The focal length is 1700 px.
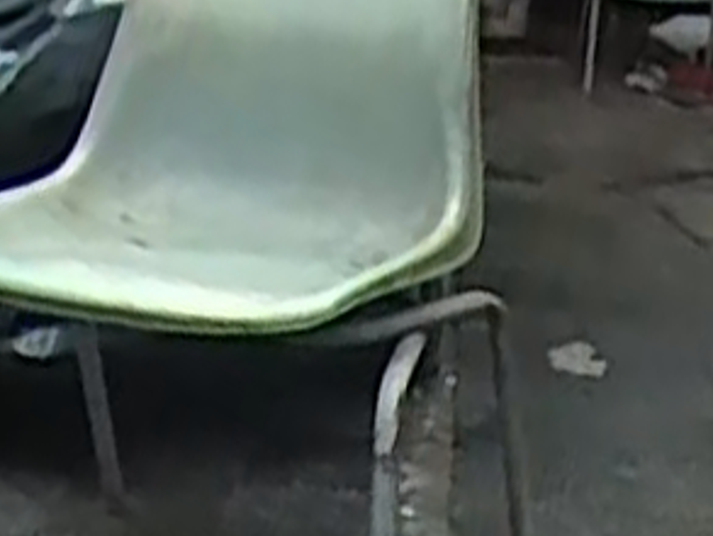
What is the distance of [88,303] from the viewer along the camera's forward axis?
1.415 meters

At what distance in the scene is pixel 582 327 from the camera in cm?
262.7

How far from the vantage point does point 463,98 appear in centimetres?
166.7

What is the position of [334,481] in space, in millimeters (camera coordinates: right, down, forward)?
(-26, 250, 1980)

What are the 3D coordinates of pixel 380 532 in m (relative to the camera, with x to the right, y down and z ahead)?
(0.021, 0.228, 1.457)

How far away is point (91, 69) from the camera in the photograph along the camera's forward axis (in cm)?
187.7

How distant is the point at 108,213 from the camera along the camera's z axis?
1.762 metres

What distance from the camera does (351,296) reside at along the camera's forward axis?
4.644 feet

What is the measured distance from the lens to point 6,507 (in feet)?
6.536

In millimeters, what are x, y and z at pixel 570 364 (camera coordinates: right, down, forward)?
(338, 152, 2661)

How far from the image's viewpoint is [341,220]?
5.701 feet

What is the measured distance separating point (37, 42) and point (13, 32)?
0.122 feet

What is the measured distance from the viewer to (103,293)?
4.628 ft
